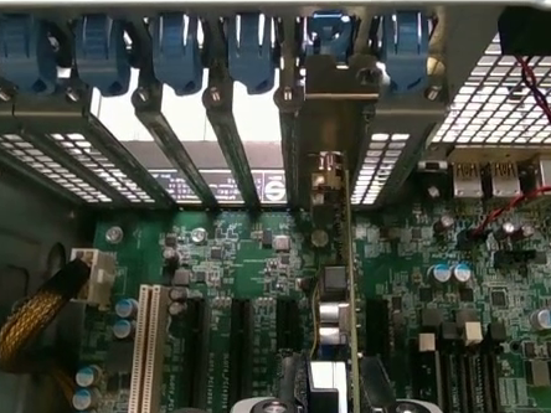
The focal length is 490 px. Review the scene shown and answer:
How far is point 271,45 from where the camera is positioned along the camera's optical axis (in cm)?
12.7

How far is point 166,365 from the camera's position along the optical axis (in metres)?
0.22

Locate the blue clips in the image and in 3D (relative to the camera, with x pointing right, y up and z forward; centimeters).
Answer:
(180, 51), at (-2.5, 4.1, 12.7)

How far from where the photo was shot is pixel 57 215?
222 millimetres

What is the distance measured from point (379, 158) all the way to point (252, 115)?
0.348ft

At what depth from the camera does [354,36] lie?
130 mm

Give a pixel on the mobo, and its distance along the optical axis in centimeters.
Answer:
[514, 280], 22.5 centimeters

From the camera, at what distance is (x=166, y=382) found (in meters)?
0.22

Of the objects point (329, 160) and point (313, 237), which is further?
point (313, 237)

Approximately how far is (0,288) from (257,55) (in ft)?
0.43

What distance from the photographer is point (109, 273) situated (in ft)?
0.74

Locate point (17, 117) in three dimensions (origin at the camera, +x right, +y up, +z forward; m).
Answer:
(-0.074, 0.026, 0.140)

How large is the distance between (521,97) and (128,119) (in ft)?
0.62

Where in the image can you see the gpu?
(335, 310)

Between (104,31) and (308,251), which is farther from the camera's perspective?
(308,251)

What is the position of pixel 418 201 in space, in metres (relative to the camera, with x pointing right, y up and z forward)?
(0.070, 0.003, 0.236)

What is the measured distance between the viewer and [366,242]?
0.767 ft

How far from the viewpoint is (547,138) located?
199 mm

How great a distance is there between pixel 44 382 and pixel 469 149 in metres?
0.21

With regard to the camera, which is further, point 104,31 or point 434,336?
point 434,336
